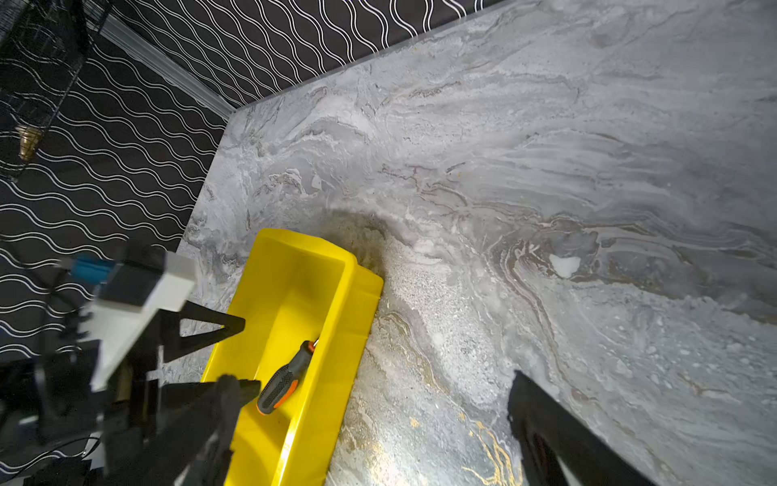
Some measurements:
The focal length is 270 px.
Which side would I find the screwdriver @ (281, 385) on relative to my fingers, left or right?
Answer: For the screwdriver @ (281, 385), it's left.
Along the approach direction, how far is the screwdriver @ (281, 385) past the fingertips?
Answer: The screwdriver @ (281, 385): 15.1 centimeters.
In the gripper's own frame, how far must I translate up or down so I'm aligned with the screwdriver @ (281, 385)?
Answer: Move the gripper 20.2 centimeters down.
